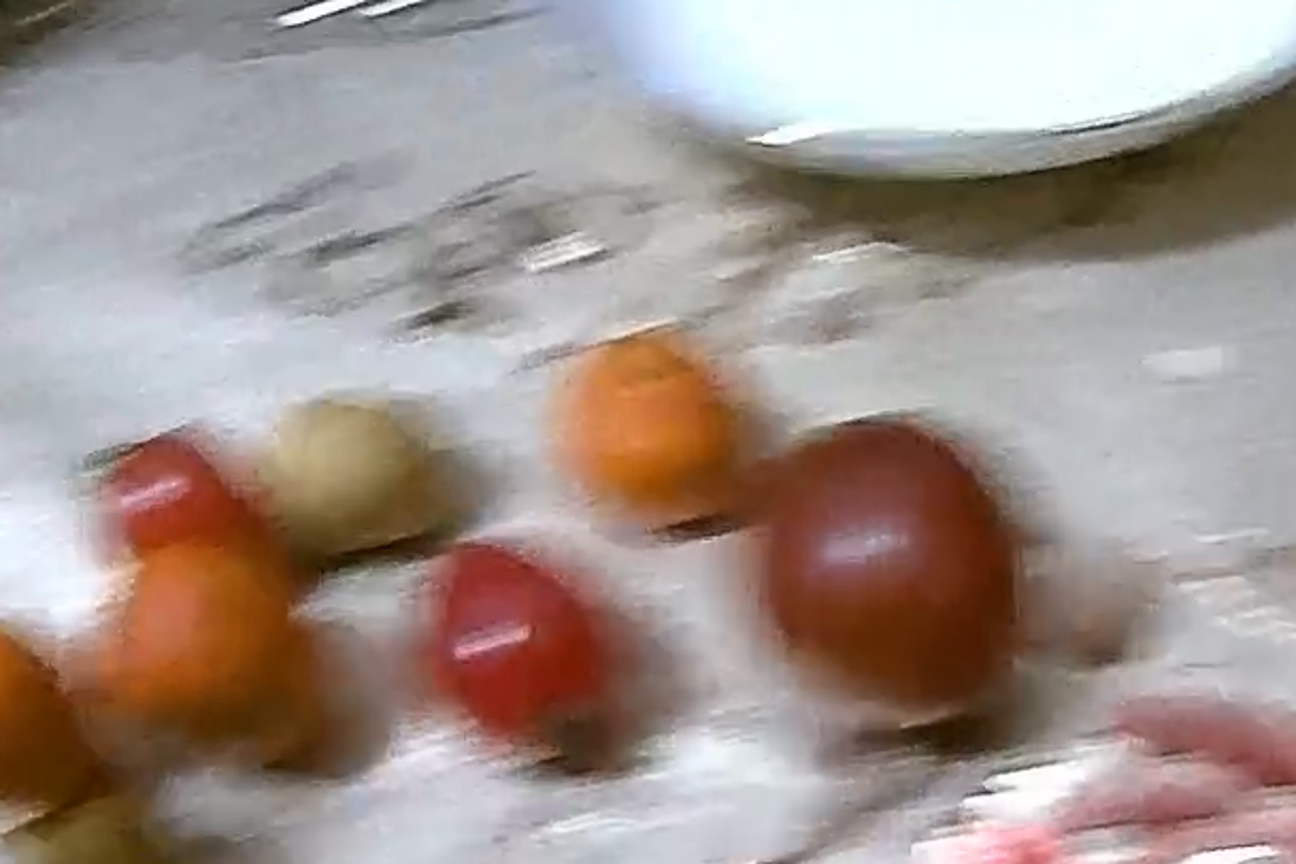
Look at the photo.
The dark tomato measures 3.5 centimetres across.
